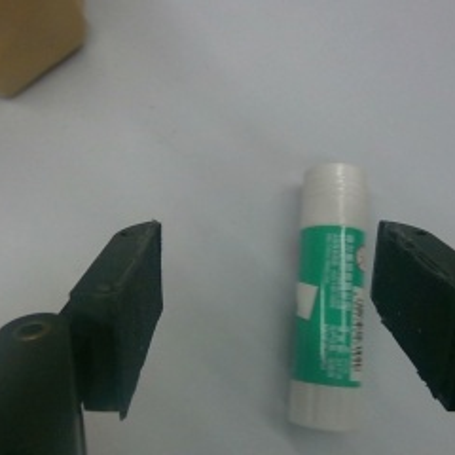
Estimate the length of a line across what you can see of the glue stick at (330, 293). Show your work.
Real size ≈ 9.5 cm
Opposite edges: (322, 430), (338, 163)
Size in pixels = √((338 - 322)² + (430 - 163)²) = 267 px
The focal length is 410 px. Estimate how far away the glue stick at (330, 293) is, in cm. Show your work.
Distance from the camera = focal length × real size / size in pixels = 410 × 9.5 / 267 = 14.6 cm
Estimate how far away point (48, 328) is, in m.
0.065
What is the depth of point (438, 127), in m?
0.194
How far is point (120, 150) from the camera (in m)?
0.177
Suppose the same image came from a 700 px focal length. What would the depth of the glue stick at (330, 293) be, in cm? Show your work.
Distance from the camera = focal length × real size / size in pixels = 700 × 9.5 / 267 = 24.9 cm
